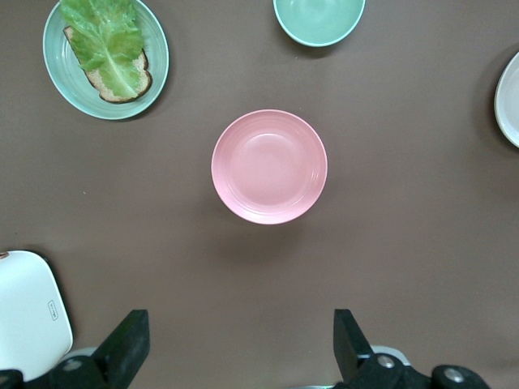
Input: Is the pink plate small enough across to fit a 440 millimetres opening?
Output: Yes
